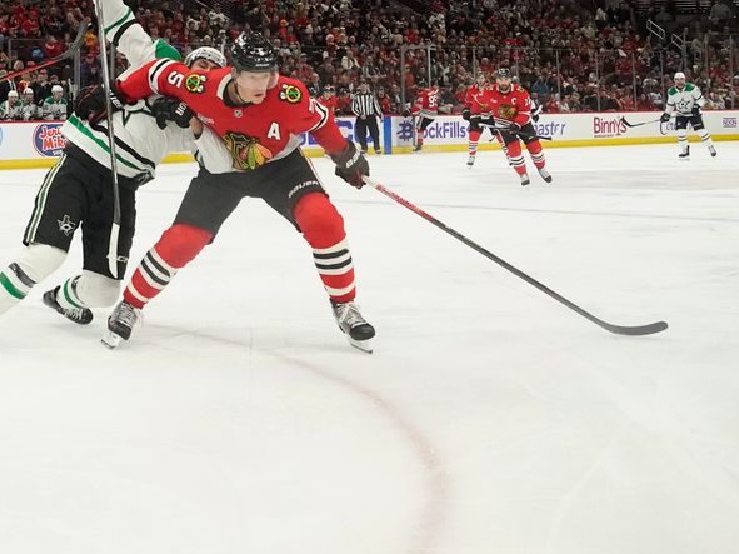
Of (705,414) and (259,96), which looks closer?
(705,414)

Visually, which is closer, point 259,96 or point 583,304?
point 259,96

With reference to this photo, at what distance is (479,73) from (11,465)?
55.8 feet

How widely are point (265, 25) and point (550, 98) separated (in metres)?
5.42

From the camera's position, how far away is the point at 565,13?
1071 inches

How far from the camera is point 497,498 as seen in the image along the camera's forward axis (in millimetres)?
2127

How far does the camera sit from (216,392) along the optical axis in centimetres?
303

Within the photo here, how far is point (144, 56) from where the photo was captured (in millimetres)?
3867

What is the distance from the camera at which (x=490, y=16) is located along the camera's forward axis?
83.7ft

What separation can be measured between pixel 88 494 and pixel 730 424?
1482mm

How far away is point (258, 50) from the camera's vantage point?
318 centimetres

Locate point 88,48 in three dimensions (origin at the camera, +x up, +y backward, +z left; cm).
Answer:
(311, -1489, 382)

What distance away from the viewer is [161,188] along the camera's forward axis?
10.6 meters

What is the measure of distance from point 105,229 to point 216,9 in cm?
1819

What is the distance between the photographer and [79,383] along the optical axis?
3.15 meters

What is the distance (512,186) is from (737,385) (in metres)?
7.68

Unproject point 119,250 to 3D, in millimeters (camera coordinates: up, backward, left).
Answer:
(89, -3738, 852)

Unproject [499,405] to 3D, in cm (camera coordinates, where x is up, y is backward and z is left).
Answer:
(-33, -284, -34)

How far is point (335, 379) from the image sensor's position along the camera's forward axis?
316 centimetres

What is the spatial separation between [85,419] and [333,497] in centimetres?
88

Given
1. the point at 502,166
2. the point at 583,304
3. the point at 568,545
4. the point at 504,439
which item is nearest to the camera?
the point at 568,545

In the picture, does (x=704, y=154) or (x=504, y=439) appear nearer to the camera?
(x=504, y=439)

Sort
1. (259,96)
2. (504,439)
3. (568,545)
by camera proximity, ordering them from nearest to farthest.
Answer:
(568,545), (504,439), (259,96)
